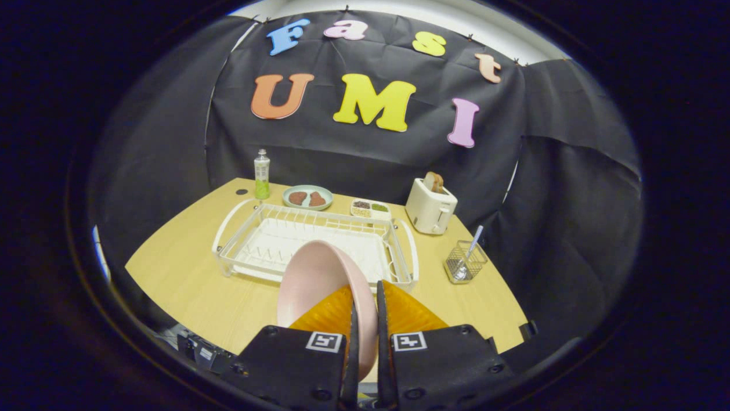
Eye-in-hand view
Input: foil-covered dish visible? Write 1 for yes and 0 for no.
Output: 0
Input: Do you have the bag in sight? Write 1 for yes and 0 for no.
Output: 0
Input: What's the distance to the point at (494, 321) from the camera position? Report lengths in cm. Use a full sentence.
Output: The depth at the point at (494, 321) is 27.4 centimetres.
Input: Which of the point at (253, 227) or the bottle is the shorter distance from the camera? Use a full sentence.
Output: Of the two, the point at (253, 227) and the bottle, the one nearest the camera is the point at (253, 227).
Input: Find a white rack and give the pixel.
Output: (248, 240)
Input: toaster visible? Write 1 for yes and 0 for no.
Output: 1
